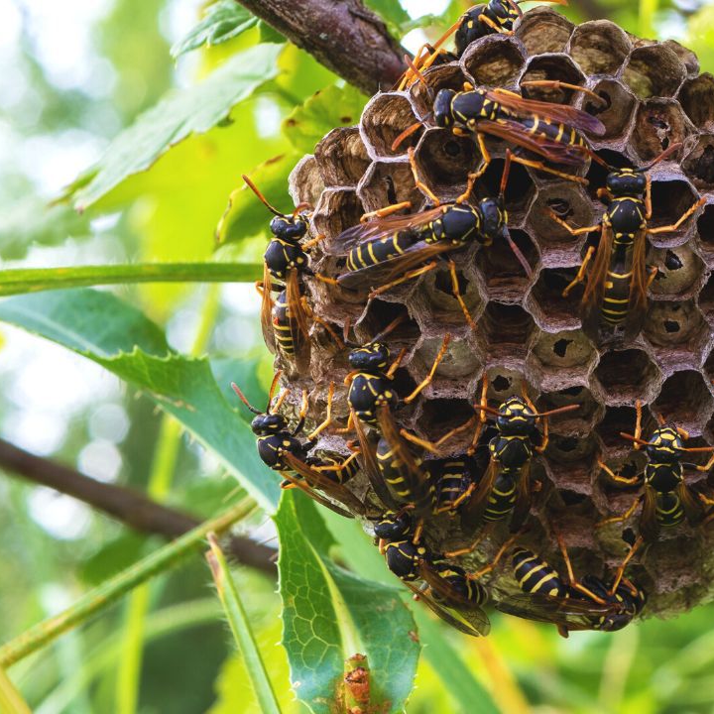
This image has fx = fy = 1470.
### How far off is the wasp @ [517, 125] from whoever took this picture in millimetres? Just the number.
127

### Who's farther from the camera here, the spot at [596, 504] or the green leaf @ [145, 370]?
green leaf @ [145, 370]

### Estimate the distance between the camera and the spot at [481, 65]. In millimetres, please. Just the number.
135

### How far would I have to move to get from the green leaf @ [145, 370] to the wasp @ [517, 125] in a straight line in millimetres? Just the number.
57

### Distance from the spot at [481, 65] to the spot at [596, 504] in millimetres? Just the number.
42

### does the spot at [518, 568] sit further than 200 mm away from the lens
Write 1 for yes and 0 for no.
0

